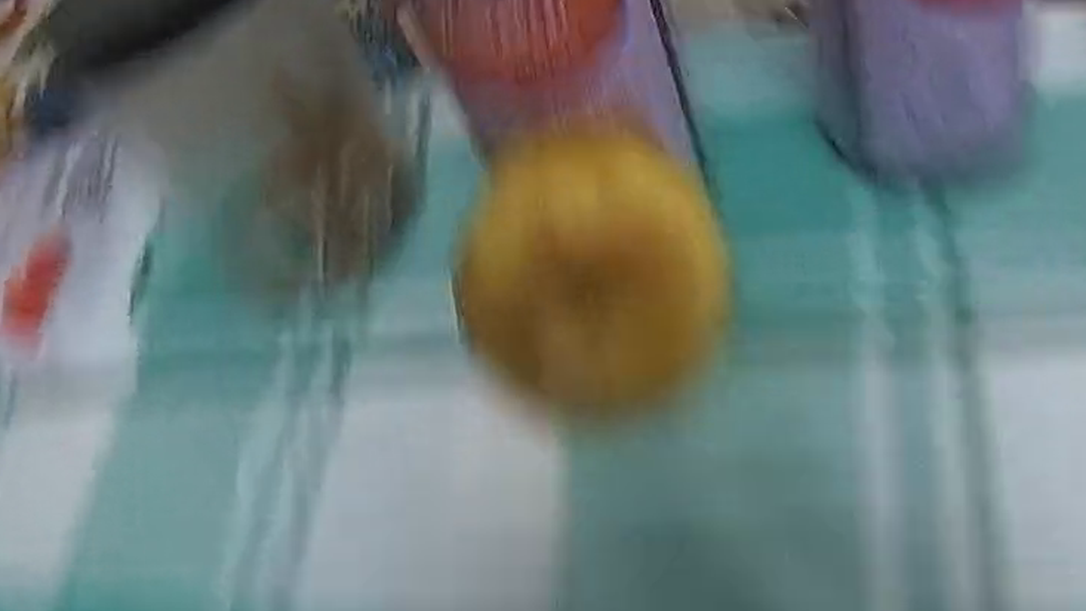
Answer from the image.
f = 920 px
will need to grip the yellow fruit, how wide is it
[A] 291 millimetres [B] 61 millimetres [C] 133 millimetres
-> B
